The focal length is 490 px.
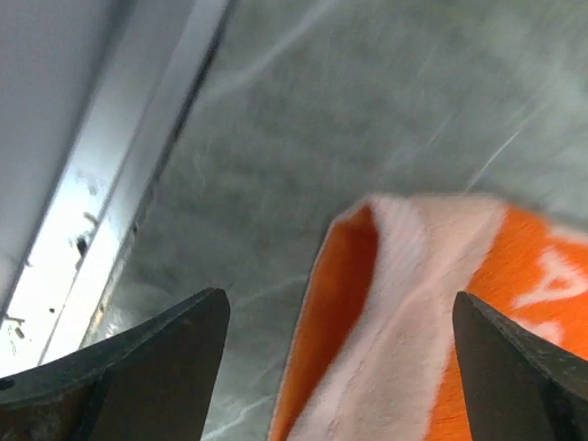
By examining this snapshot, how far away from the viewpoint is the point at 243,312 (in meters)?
0.17

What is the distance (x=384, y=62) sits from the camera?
0.509 feet

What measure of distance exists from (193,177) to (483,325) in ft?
0.31

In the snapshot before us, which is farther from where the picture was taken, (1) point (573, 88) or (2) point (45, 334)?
(2) point (45, 334)

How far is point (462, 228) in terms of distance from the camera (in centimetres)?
16.6

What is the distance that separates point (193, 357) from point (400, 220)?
0.254 ft

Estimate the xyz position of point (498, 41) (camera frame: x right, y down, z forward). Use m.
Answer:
(0.069, -0.060, 0.160)

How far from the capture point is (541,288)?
0.561ft

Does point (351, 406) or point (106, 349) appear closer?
point (106, 349)

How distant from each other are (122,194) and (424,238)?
3.78 inches

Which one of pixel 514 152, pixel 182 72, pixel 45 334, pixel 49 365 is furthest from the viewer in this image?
pixel 45 334

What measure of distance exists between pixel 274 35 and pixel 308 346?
10.0 cm

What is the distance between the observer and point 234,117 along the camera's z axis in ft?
0.50

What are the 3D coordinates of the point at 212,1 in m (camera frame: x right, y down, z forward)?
(-0.022, -0.062, 0.145)

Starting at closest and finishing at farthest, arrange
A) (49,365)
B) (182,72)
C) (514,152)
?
(49,365)
(182,72)
(514,152)

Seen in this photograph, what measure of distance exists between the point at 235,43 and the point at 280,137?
0.096ft

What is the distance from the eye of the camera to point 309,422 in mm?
176

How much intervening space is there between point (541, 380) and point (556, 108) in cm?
12.6

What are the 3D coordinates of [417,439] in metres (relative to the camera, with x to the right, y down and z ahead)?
(0.047, 0.083, 0.177)

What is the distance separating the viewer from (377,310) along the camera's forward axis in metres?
0.16

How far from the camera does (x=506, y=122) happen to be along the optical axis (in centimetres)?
16.6

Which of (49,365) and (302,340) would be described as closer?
(49,365)

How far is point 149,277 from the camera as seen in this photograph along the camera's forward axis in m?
0.16
